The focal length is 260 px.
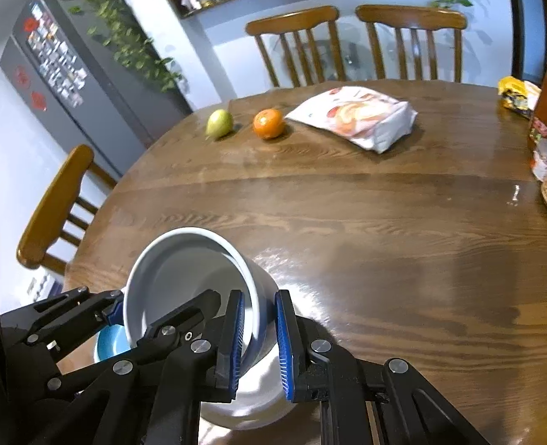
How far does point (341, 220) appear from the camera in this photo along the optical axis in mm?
321

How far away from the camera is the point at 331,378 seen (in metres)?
0.063

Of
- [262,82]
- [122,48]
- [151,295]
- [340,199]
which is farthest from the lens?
[262,82]

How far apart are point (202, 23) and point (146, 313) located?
1.588m

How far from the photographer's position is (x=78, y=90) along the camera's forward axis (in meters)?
0.913

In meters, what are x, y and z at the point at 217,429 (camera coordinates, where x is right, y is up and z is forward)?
(-0.057, -0.223, 0.204)

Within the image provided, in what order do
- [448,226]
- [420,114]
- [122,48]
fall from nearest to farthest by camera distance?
[448,226], [420,114], [122,48]

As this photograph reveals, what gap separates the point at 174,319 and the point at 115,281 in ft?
1.179

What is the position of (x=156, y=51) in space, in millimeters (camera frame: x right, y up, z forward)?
(-655, 1004, 1129)

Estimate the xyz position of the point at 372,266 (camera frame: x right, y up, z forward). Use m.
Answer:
(0.113, -0.048, 0.272)

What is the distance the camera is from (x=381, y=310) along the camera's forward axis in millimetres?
239

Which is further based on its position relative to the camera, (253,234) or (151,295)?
(253,234)

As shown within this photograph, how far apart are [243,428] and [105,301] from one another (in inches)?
5.72

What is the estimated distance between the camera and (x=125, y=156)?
1.322 meters

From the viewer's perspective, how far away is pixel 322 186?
366 millimetres

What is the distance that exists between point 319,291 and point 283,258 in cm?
6.4

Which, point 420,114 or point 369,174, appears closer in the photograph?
point 369,174

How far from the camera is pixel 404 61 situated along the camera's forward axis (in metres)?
0.779

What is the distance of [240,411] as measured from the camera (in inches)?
6.75

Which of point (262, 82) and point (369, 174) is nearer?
point (369, 174)

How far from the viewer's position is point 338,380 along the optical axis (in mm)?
62

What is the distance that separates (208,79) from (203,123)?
887 mm

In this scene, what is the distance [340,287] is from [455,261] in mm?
142
